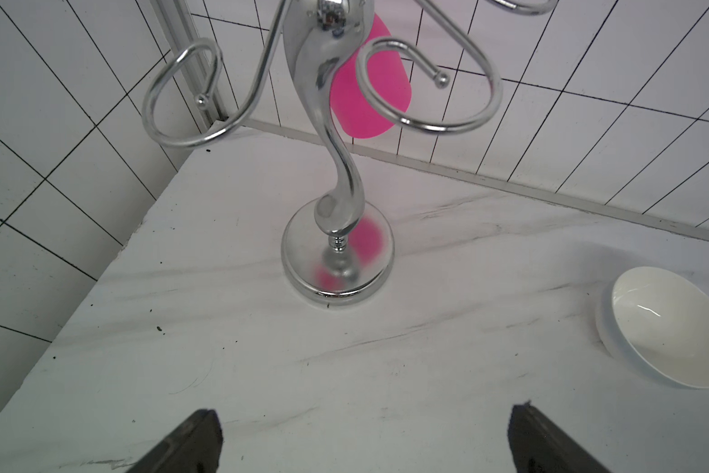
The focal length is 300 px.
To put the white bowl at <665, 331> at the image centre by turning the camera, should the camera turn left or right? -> Right
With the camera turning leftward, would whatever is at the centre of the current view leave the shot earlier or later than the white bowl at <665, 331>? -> Later
